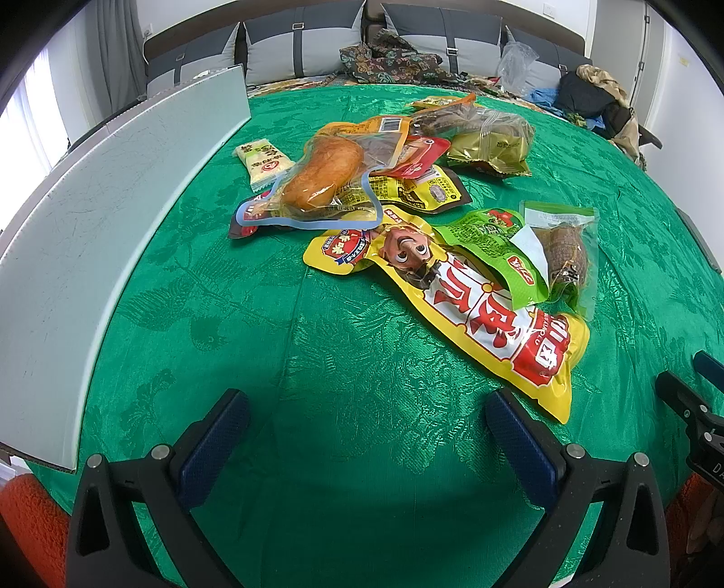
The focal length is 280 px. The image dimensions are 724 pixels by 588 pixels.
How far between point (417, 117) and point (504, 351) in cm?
21.8

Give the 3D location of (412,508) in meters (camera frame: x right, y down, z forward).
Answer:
(0.018, 0.076, 0.087)

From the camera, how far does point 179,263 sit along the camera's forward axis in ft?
0.520

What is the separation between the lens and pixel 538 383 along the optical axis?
0.100 metres

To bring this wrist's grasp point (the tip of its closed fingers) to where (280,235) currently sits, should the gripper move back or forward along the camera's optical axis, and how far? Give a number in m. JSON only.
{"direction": "forward", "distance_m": 0.036}

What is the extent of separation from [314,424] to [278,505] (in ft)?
0.125

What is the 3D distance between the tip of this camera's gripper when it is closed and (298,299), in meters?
0.053

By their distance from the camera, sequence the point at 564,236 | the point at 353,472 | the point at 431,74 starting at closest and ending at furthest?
the point at 353,472 < the point at 564,236 < the point at 431,74

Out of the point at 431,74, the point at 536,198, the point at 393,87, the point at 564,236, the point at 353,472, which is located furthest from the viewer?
the point at 431,74

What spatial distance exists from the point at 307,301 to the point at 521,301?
0.332 ft

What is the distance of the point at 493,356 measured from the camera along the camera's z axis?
0.106m

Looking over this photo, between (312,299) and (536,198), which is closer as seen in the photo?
(312,299)

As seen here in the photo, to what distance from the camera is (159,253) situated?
0.543 feet

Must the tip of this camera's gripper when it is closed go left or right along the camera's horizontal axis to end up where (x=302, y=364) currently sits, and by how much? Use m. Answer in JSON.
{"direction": "left", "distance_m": 0.027}

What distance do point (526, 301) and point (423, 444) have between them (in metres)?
0.074

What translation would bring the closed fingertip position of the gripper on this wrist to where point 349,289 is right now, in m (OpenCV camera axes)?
(-0.007, -0.045, 0.012)

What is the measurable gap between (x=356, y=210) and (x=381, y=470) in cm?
12.4

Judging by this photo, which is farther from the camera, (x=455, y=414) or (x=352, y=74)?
(x=352, y=74)

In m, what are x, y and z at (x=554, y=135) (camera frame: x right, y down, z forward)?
(0.332, -0.303, 0.330)

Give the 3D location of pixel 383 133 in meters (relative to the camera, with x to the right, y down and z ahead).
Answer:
(0.016, -0.144, 0.195)

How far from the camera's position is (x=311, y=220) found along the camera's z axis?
0.149 metres

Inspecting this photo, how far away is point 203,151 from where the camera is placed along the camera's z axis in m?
0.236

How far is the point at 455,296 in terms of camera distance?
0.114 meters

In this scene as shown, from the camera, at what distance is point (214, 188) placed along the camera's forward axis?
0.690 ft

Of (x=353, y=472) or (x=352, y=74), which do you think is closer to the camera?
(x=353, y=472)

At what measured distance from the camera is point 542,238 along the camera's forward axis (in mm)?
143

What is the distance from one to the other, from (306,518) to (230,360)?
0.079 m
